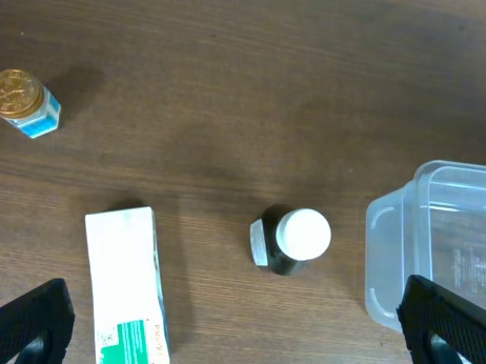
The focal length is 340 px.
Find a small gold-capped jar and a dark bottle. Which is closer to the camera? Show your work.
Small gold-capped jar: pixel (20, 99), depth ≈ 26.2 cm
Dark bottle: pixel (291, 230), depth ≈ 20.1 cm
Comparison: 20.1 < 26.2
Closer: dark bottle
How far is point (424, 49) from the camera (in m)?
0.39
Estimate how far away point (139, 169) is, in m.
0.31
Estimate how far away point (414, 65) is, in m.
0.38
